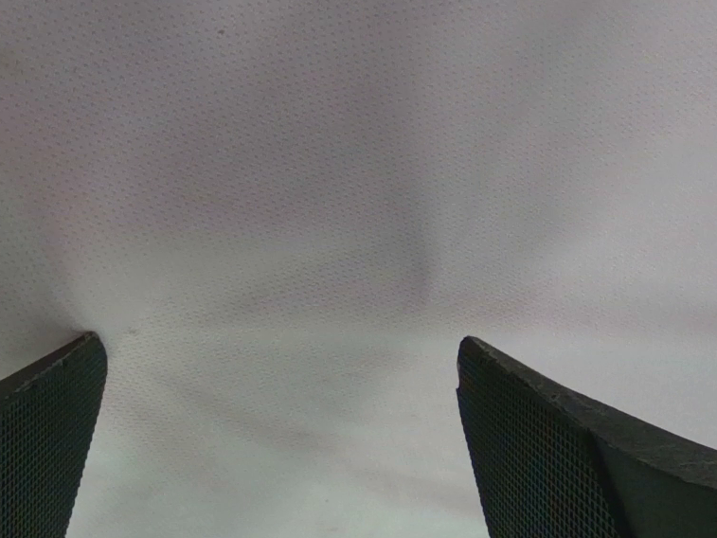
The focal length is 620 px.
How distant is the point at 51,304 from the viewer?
13.3cm

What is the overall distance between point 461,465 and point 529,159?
0.117 metres

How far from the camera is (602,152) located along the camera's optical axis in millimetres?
162

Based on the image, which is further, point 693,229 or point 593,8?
point 693,229

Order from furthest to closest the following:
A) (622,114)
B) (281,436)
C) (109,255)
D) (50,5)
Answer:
(281,436)
(622,114)
(109,255)
(50,5)

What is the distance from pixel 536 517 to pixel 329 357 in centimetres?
7.6

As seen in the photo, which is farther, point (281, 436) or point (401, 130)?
point (281, 436)

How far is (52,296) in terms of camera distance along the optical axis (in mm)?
132

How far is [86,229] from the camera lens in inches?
4.93

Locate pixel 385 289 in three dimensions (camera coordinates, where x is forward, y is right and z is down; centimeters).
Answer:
(16.4, 0.7, 0.5)

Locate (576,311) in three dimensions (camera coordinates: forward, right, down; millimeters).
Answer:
(194, 65, 13)

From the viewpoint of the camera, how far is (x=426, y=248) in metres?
0.160

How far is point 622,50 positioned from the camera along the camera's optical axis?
147mm

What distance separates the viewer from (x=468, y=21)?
12.9 centimetres

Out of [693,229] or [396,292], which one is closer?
[396,292]

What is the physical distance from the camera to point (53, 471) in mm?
108

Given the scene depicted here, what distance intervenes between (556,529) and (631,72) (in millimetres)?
106

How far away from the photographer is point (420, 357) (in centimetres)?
18.4

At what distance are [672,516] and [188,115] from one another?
10.1cm

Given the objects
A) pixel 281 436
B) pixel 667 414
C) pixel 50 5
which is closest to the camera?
pixel 50 5

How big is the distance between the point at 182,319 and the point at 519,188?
0.295 feet

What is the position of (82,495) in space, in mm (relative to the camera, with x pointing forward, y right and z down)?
(174, -82, 68)

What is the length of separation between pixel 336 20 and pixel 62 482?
0.105m
